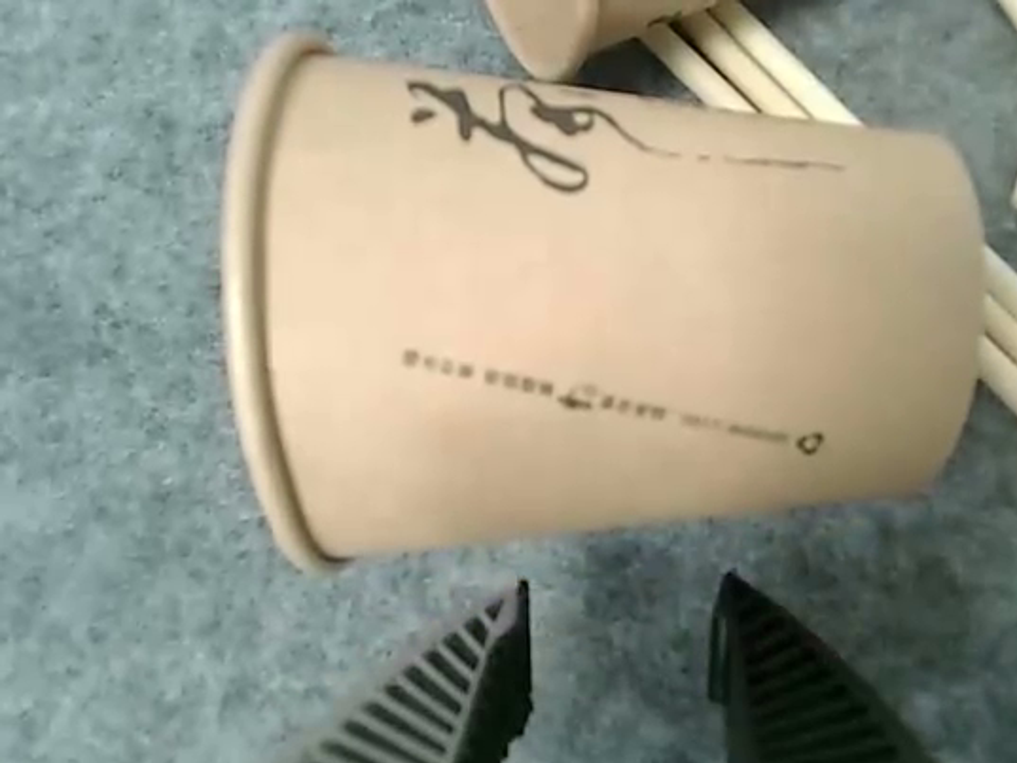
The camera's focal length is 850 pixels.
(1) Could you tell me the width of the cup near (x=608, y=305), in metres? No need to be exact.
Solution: approx. 0.05 m
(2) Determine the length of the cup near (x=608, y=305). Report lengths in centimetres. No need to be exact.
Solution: approx. 8 cm
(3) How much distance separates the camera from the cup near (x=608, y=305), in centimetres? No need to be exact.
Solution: approx. 9 cm
